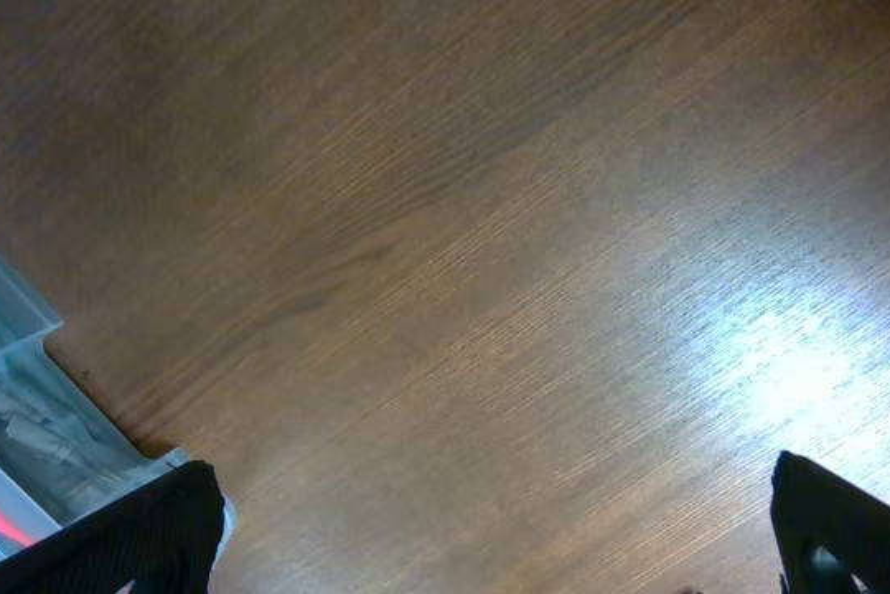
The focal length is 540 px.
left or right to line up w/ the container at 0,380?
Left.
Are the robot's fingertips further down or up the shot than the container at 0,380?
Down.
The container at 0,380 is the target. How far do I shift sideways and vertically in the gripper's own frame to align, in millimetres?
Left 293 millimetres, then down 112 millimetres.
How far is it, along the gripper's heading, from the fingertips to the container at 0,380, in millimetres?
200 millimetres.
